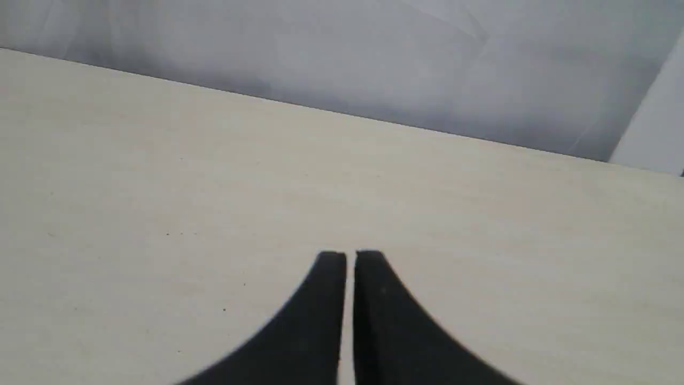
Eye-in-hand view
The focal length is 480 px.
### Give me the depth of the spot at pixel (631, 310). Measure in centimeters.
41.2 cm

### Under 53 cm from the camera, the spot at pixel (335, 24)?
No

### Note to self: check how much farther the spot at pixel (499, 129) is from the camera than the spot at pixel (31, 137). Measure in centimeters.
19.5 cm

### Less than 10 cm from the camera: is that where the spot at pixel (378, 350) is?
Yes

